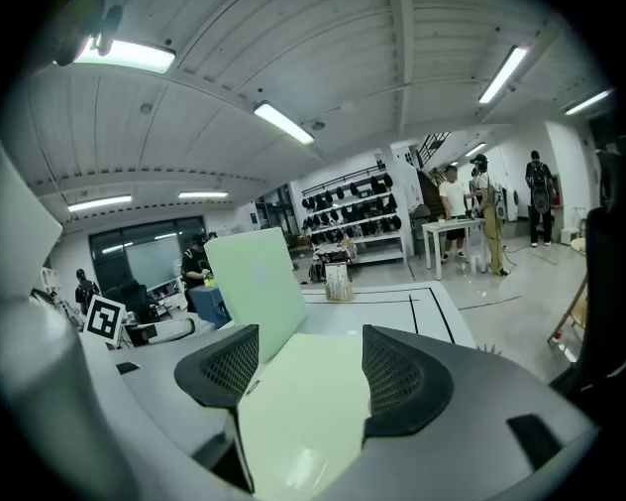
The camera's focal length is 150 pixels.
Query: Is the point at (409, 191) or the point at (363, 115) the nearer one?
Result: the point at (363, 115)
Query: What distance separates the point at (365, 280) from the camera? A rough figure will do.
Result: ~253 centimetres
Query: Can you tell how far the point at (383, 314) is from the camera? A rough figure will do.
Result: ~40 centimetres
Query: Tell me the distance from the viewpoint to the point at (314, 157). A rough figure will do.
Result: ~308 centimetres
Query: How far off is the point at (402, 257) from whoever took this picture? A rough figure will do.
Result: ~307 centimetres
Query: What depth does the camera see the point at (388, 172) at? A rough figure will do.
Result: ~293 centimetres
